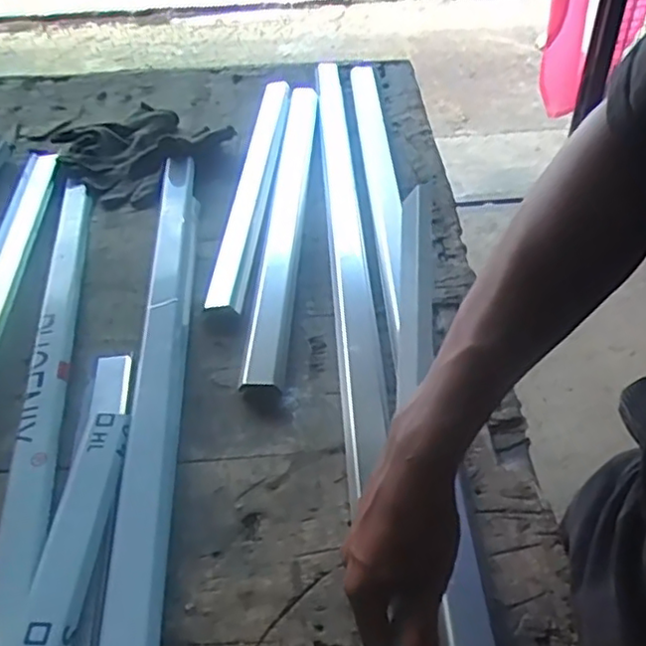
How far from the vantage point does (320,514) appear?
555 mm

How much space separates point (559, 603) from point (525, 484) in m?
0.102

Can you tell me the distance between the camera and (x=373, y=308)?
73.0 centimetres

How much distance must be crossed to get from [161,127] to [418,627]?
2.810 ft

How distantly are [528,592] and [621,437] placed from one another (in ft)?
3.975

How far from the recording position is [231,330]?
715mm

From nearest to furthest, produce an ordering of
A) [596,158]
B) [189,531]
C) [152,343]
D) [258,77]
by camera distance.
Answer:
[596,158] → [189,531] → [152,343] → [258,77]

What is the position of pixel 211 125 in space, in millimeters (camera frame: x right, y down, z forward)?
(-171, -301, 1021)

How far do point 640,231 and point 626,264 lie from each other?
22 mm

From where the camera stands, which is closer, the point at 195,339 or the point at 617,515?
the point at 617,515

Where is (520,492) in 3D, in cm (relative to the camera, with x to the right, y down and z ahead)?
(16.6, 14.2, 56.1)

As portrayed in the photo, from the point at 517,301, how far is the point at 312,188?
512 mm

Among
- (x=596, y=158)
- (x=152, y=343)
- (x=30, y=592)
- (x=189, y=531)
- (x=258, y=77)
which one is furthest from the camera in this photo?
(x=258, y=77)

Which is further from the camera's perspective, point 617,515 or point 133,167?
point 133,167

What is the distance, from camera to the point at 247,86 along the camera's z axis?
110.9cm

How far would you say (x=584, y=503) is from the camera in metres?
0.497

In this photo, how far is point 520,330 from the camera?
40.0cm

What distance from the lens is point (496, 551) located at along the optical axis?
0.526 metres

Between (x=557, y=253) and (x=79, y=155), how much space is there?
2.544 feet

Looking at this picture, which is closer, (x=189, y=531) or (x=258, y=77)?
(x=189, y=531)

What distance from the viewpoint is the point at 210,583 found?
1.694 feet

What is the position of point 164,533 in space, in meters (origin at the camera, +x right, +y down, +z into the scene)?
(-0.130, 0.173, 0.549)

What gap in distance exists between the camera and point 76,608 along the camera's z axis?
1.620 ft
